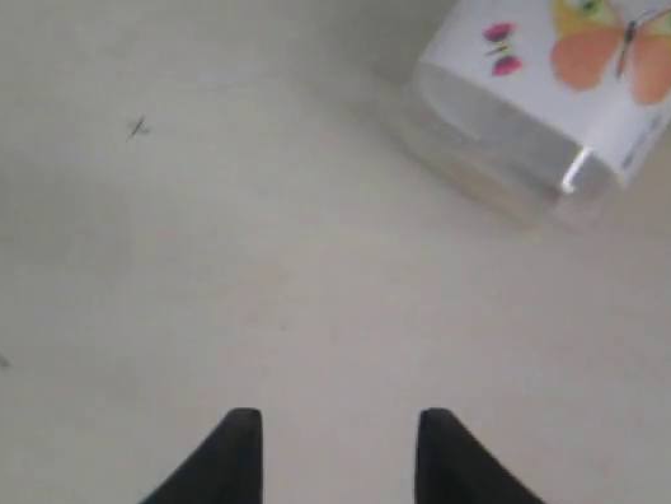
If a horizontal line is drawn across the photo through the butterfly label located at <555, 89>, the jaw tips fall below it.
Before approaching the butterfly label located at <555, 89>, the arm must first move 4.8 cm right and 6.4 cm up.
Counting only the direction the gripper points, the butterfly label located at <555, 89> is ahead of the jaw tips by 4.7 cm.
